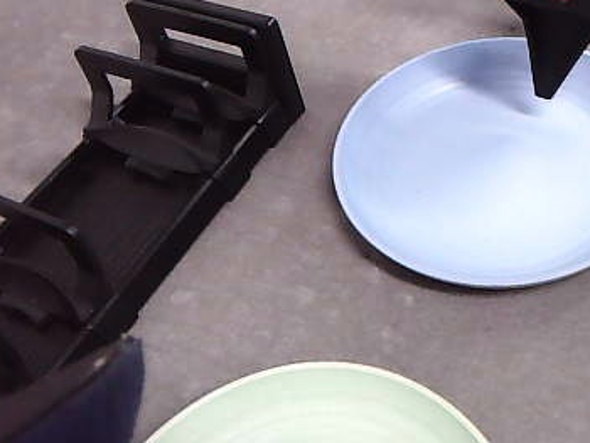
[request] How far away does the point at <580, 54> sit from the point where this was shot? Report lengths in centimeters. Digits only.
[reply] 44.2
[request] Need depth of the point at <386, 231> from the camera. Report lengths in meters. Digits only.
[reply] 0.443
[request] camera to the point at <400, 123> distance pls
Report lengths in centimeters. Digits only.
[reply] 49.8
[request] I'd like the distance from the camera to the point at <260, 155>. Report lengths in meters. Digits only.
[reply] 0.512
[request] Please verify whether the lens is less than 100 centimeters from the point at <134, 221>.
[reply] Yes
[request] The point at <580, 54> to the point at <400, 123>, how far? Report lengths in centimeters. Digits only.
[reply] 12.3
